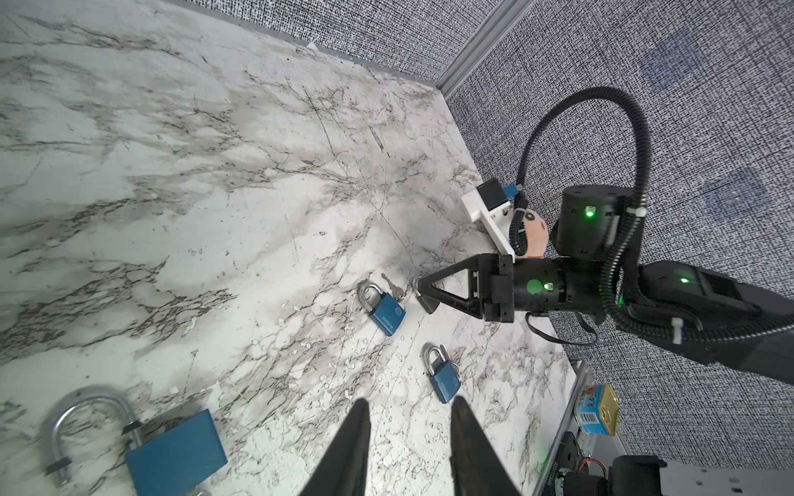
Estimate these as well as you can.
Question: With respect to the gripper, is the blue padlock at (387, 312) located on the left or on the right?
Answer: Left.

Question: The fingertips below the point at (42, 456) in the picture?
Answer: No.

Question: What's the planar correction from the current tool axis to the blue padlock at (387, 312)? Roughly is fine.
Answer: 2 centimetres left and 12 centimetres down.

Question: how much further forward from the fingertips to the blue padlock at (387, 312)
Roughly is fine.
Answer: 20 centimetres.

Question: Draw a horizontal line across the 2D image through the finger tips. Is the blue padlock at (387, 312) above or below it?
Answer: Above.

